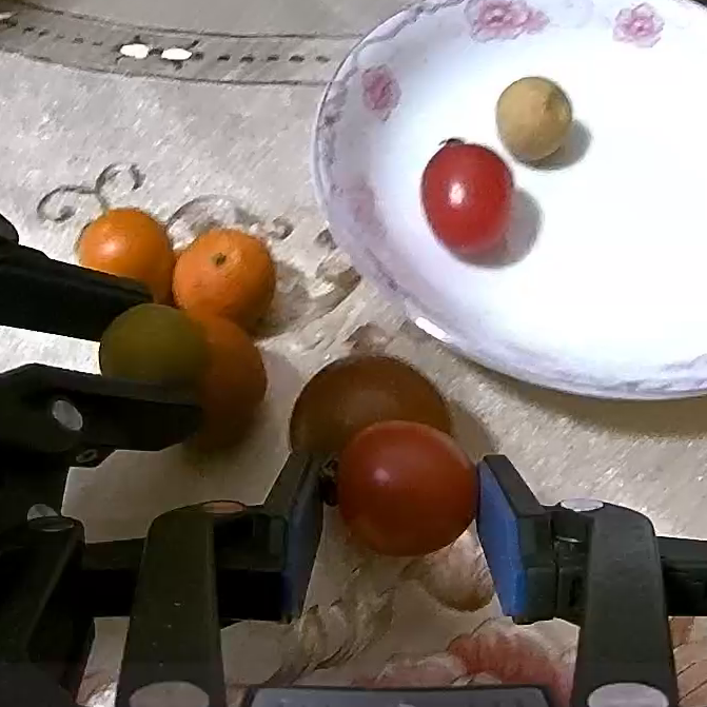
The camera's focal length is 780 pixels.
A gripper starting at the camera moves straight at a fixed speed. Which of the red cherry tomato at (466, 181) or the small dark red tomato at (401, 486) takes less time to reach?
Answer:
the small dark red tomato
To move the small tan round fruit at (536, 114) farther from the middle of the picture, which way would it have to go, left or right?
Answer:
right
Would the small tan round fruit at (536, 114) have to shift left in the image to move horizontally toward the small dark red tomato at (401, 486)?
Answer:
yes
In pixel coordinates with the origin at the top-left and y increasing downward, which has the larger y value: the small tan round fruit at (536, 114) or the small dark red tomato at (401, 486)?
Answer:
the small dark red tomato
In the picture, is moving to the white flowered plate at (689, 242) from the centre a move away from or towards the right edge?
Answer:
towards
